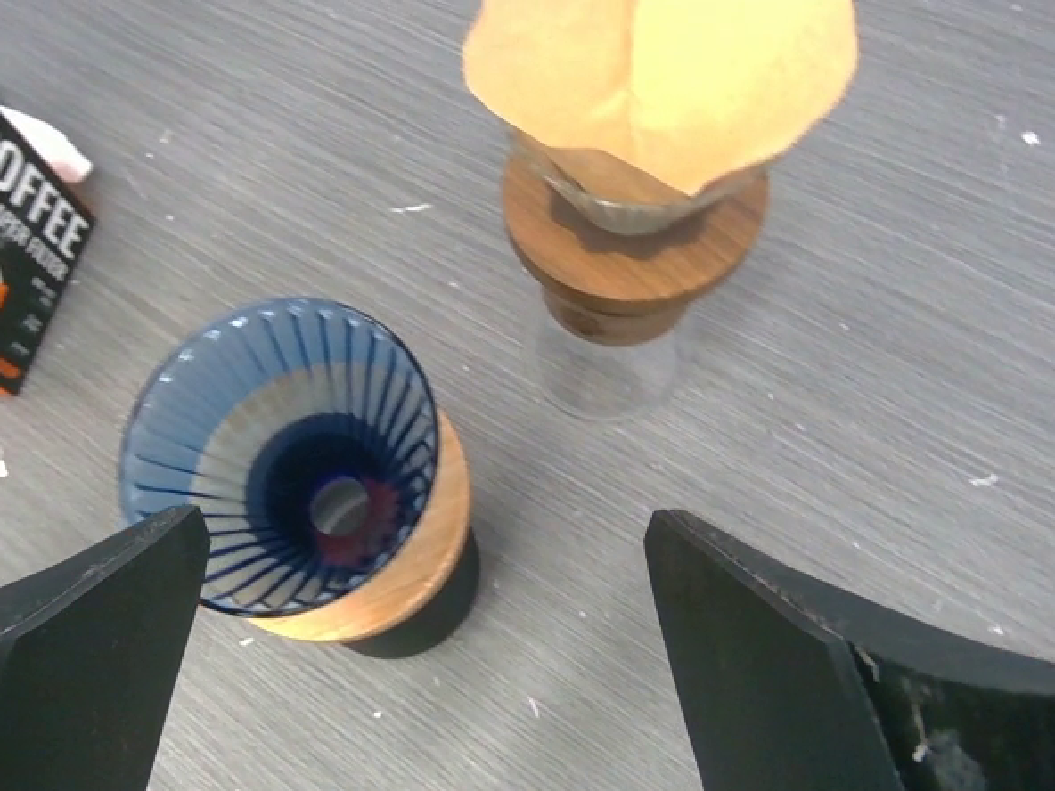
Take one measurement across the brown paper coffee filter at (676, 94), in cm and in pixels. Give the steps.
Actual span ≈ 10.2 cm
Edge pixels: (476, 94), (842, 94)
Apparent span = 842 - 476 = 366 px
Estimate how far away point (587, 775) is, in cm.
35.9
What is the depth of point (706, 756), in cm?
12.0
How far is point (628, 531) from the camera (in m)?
0.39
